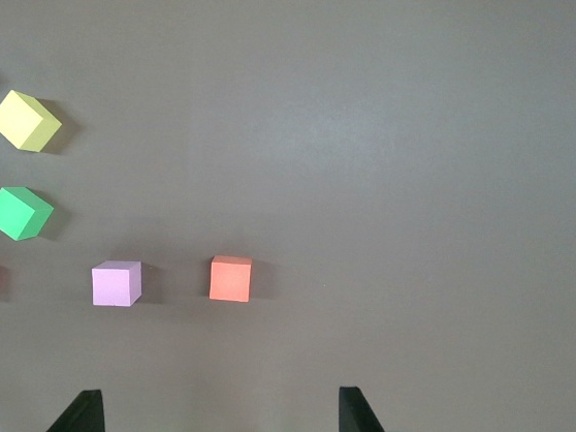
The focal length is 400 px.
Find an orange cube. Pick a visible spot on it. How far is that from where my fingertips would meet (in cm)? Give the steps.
Where the fingertips would meet: pixel (221, 395), depth ≈ 16.4 cm
Orange cube: pixel (230, 271), depth ≈ 62.5 cm
Ahead = object depth - fingertip depth = 62.5 - 16.4 = 46.1 cm
Right of the fingertips ≈ -1.6 cm
Down from the fingertips ≈ -2.6 cm
Straight-line distance = √(ahead² + right² + down²) = √(46.1² + (-1.6)² + (-2.6)²) = 46.2 cm
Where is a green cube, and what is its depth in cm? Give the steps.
Location: (17, 211)
Edges: (5, 233), (32, 192)
Span in pixels = √((32 - 5)² + (233 - 192)²) = 49 px
Physical span ≈ 7.7 cm
Depth = focal length · physical span / span in pixels = 400 · 7.7 / 49 = 62.9 cm
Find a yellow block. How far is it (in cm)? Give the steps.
Location: (22, 119)
Edges: (8, 139), (40, 104)
Span in pixels = √((40 - 8)² + (139 - 104)²) = 47 px
Physical span ≈ 7.3 cm
Depth = focal length · physical span / span in pixels = 400 · 7.3 / 47 = 62.1 cm
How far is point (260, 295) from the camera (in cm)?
69.1
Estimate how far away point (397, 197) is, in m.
0.65
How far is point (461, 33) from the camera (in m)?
0.61
